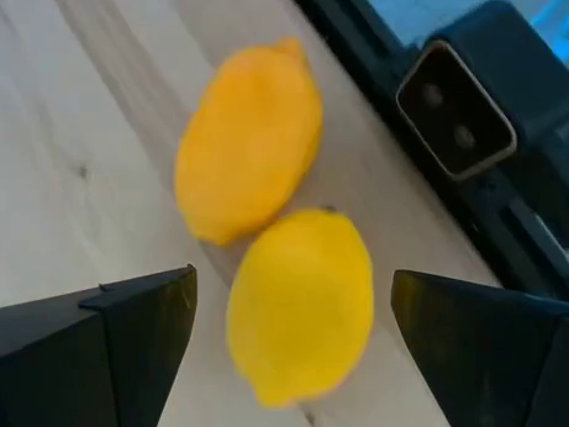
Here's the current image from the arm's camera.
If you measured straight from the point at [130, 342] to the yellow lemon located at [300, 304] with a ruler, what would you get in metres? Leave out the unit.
0.068
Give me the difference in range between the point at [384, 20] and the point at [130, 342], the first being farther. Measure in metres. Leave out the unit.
0.125
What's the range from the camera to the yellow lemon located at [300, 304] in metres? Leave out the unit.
0.127
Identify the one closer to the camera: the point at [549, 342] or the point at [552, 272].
point at [549, 342]
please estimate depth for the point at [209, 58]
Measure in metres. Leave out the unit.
0.192
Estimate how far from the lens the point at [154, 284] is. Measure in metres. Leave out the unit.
0.080
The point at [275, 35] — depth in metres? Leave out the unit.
0.194
